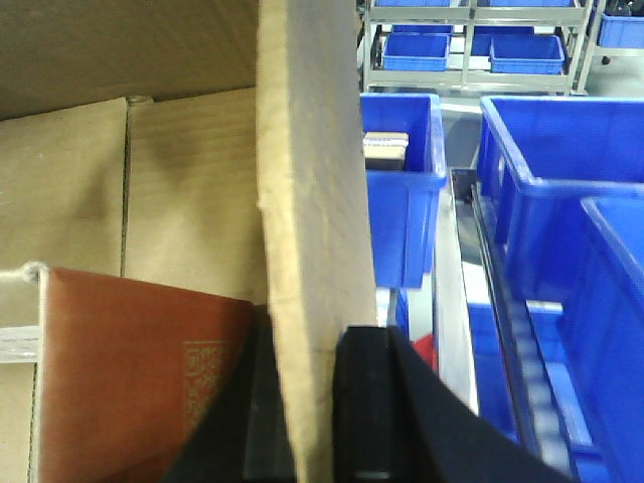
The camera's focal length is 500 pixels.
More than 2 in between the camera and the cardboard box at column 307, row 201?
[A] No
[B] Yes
[B] Yes
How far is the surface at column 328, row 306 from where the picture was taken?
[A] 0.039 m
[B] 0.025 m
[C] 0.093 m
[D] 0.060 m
[C] 0.093 m
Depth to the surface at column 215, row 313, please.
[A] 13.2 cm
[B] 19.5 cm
[B] 19.5 cm
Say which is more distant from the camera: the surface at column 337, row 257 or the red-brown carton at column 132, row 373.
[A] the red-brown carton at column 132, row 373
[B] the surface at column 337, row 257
[A] the red-brown carton at column 132, row 373
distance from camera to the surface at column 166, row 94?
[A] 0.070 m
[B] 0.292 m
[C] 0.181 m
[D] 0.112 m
[B] 0.292 m
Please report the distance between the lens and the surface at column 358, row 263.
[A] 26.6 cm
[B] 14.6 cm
[B] 14.6 cm
